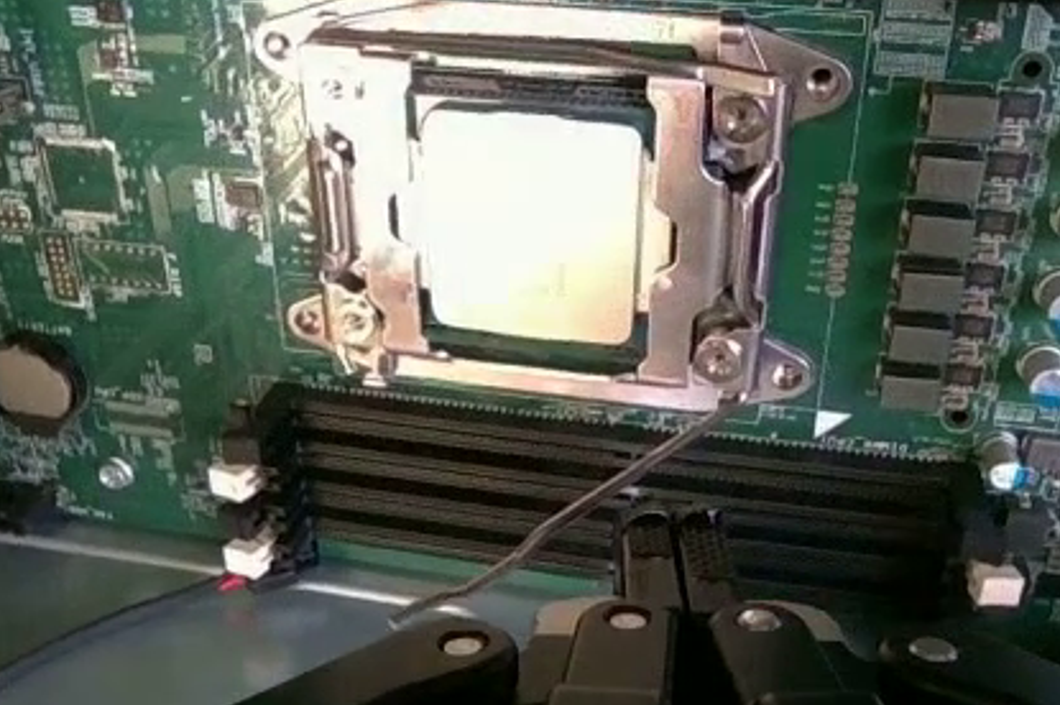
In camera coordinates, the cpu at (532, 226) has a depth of seventeen centimetres.
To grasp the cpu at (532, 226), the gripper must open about four centimetres.
